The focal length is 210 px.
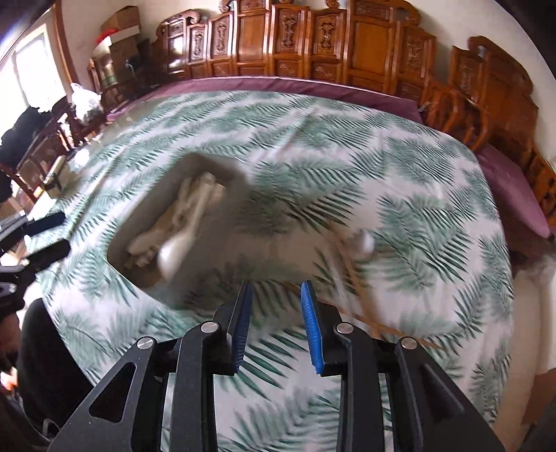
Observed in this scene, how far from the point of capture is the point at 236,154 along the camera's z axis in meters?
0.378

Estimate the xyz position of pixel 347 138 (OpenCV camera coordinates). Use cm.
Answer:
(14.6, -19.8, 39.5)

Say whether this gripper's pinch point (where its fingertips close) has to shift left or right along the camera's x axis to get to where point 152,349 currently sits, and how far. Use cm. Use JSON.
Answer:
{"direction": "left", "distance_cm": 4.8}

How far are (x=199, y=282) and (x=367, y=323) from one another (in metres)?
0.200

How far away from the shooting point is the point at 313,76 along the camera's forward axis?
3.190ft

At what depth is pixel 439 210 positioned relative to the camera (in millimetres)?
284

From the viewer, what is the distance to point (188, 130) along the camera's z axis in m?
0.461

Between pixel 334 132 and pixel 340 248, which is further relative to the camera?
pixel 334 132

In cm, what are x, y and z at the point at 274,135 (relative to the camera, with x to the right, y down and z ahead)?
(-0.5, -20.5, 40.9)

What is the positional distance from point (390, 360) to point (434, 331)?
204 millimetres

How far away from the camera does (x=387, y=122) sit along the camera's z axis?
0.445 meters

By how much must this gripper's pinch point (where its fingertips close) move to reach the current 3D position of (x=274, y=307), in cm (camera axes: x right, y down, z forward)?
(-0.4, 4.2, 9.4)

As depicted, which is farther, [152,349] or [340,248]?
[340,248]

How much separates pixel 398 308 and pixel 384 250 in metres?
0.077

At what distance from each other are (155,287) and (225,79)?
1.375 m

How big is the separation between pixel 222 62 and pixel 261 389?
1645 mm

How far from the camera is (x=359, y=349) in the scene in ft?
0.213

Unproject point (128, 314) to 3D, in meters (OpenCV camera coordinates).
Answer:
(-0.196, 0.104, 0.218)

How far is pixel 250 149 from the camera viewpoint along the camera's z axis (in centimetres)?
38.5

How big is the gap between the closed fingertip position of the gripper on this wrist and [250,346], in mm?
111

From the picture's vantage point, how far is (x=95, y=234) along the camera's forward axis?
29.6 cm

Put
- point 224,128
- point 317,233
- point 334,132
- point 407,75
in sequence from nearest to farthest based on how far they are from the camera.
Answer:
point 317,233
point 334,132
point 224,128
point 407,75

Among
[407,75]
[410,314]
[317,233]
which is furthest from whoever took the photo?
[407,75]

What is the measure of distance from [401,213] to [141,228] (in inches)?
15.18

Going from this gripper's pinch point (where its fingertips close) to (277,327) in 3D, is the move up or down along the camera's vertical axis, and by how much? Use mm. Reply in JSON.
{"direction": "down", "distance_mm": 61}

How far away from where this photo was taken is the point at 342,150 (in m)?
0.371
